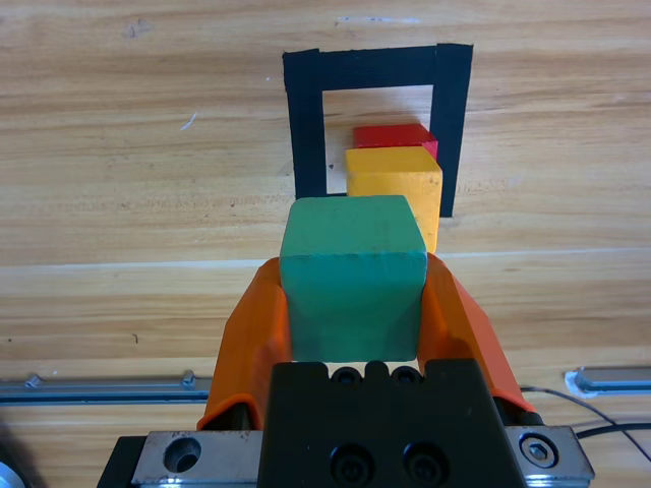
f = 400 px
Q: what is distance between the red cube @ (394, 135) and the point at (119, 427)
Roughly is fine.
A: 36 cm
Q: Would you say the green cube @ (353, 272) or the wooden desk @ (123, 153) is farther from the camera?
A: the wooden desk
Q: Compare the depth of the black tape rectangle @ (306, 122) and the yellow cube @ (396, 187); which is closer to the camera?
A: the yellow cube
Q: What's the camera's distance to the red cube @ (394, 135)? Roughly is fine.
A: 21 cm
